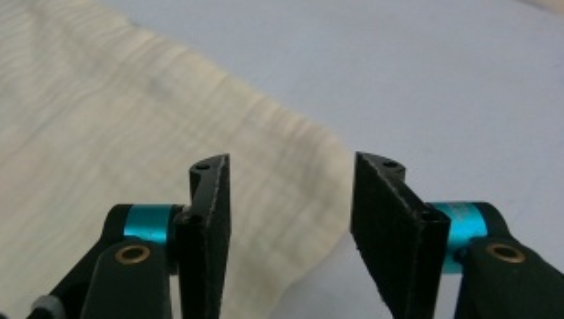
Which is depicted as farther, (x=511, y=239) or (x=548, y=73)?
(x=548, y=73)

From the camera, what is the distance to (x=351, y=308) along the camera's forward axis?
146mm

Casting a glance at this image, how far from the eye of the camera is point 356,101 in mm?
199

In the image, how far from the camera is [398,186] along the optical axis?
87mm

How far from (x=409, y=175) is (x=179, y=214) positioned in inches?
4.92

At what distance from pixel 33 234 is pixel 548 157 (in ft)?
0.740

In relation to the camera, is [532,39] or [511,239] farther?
[532,39]

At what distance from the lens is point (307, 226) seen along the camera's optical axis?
16.4 centimetres

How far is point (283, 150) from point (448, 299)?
3.50 inches

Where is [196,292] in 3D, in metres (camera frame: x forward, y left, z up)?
(0.073, 0.016, -0.025)

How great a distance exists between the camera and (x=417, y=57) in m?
0.215

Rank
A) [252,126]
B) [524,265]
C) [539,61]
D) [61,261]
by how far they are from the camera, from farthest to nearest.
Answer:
[539,61], [252,126], [61,261], [524,265]

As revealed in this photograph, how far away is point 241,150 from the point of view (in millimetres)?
184

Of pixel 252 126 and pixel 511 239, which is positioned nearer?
pixel 511 239

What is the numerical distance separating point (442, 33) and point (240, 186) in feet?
0.465

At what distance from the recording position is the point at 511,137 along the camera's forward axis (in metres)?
0.187

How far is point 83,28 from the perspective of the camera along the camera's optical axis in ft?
0.762

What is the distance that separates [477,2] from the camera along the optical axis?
0.238 meters

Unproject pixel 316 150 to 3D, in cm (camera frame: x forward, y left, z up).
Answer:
(18.3, -1.5, 0.4)

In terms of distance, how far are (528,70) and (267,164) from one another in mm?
141

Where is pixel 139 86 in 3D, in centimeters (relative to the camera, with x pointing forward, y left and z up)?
(20.6, 7.6, 3.9)

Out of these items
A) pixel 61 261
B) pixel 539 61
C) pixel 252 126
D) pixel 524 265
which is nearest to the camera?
pixel 524 265

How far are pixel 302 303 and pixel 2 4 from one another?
10.43 inches
